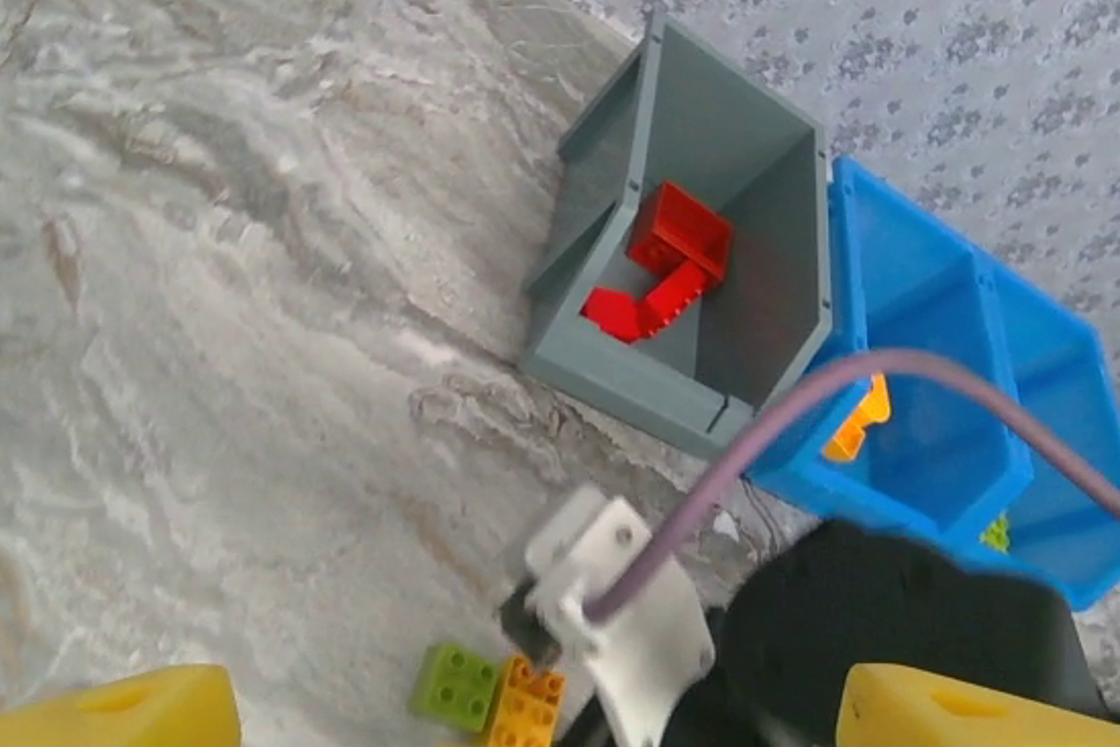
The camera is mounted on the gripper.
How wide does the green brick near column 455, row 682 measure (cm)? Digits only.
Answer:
3.6
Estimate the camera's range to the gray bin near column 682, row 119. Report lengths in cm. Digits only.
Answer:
56.9
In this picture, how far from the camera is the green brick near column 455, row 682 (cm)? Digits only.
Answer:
37.0
